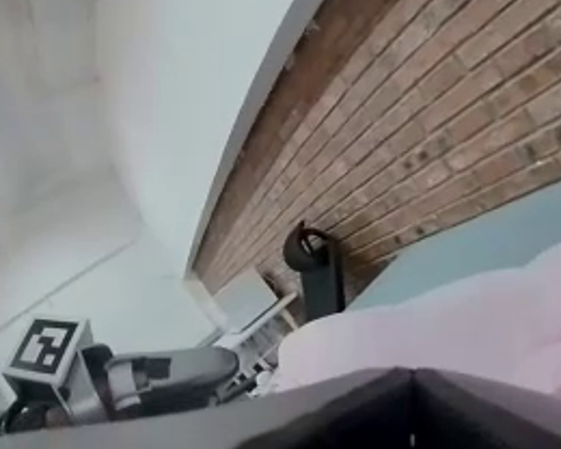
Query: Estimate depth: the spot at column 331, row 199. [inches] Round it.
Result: ~45 in
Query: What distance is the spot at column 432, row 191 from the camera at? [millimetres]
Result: ~772 mm
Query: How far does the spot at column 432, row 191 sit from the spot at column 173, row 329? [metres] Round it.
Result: ~3.74 m
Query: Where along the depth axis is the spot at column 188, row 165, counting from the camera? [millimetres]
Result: ~1766 mm
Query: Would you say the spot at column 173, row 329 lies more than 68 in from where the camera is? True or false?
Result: True
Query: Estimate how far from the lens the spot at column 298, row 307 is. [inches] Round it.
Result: ~75 in
